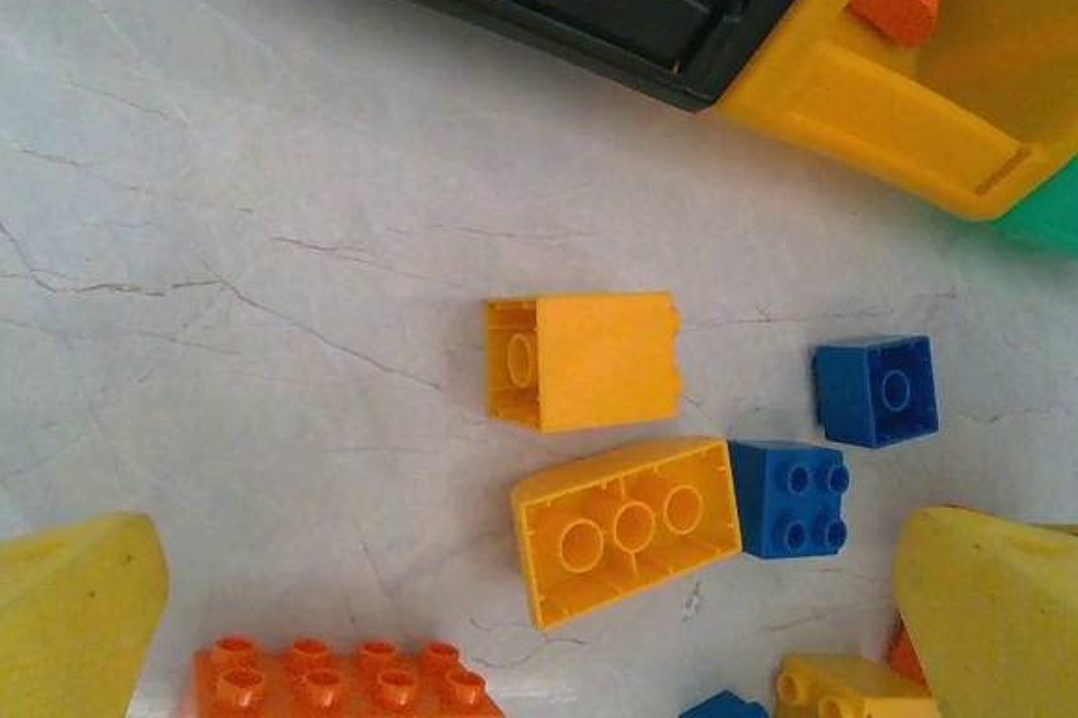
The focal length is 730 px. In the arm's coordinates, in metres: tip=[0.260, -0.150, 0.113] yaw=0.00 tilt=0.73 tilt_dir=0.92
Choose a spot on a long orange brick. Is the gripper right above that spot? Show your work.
Long orange brick: pixel (337, 685)
Spot straight below the gripper: (338, 456)
Offset right in the picture ~ -0.006 m
Offset up in the picture ~ -0.043 m
Picture right, in the arm's axes = (cos(yaw), sin(yaw)) = (cos(0.00), sin(0.00)) = (1.000, 0.000)
Picture up, in the arm's axes = (-sin(yaw), cos(yaw)) = (0.000, 1.000)
Move = offset right * picture right + offset up * picture up = -0.006 * (1.000, 0.000) + (-0.043) * (0.000, 1.000) = (-0.006, -0.043) m
New position = tip + move = (0.260, -0.150) + (-0.006, -0.043) = (0.254, -0.193) m
Length of the move = sqrt((-0.006)**2 + (-0.043)**2) = 0.043 m
Lined up (within 0.02 m)? 0.043 >= 0.02, so no
